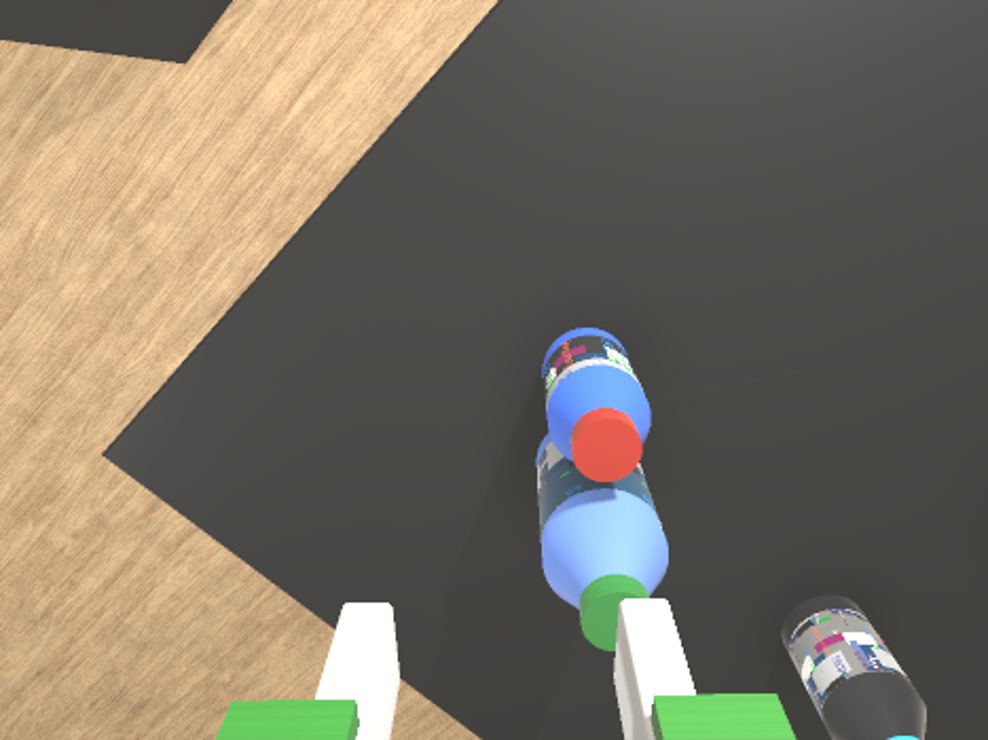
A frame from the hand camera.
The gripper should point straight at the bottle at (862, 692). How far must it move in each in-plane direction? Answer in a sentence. The alignment correction needed for the bottle at (862, 692) in the gripper's frame is 194mm right and 196mm down.
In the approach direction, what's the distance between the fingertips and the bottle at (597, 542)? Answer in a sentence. Along the tool axis, the bottle at (597, 542) sits beyond the tool tip by 148mm.
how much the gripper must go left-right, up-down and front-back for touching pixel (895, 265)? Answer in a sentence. For the jaws to reach pixel (895, 265), they need to travel 206mm right, 16mm up and 274mm forward.
